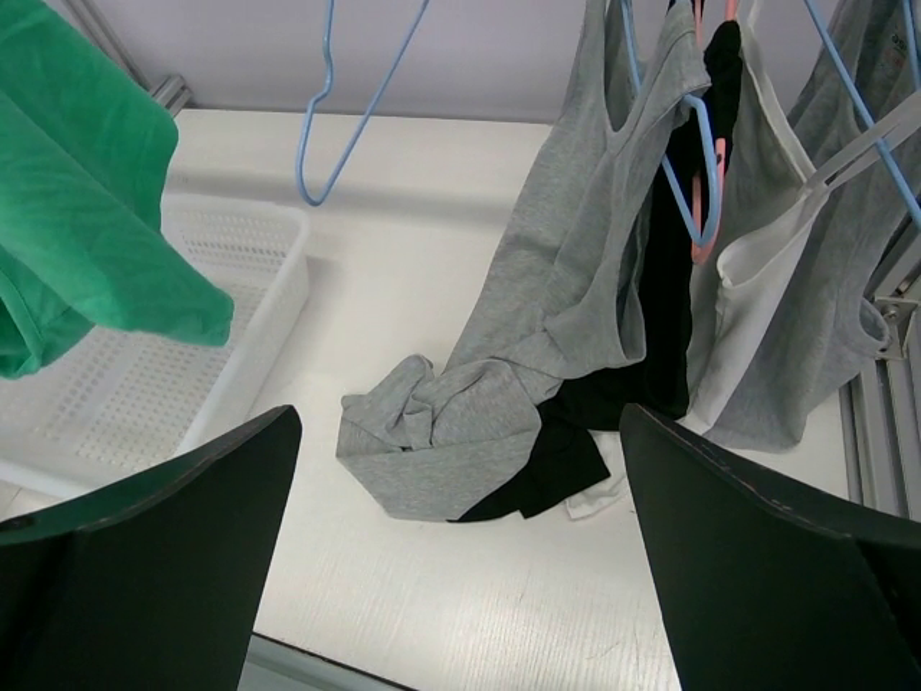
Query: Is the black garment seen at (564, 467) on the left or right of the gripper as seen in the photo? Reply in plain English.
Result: To reach the black garment seen at (564, 467), the hand has to go right.
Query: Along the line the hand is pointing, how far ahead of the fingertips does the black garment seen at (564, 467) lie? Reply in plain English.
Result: Only counting the approach direction, the black garment seen at (564, 467) is forward of the fingertip plane by 161 mm.
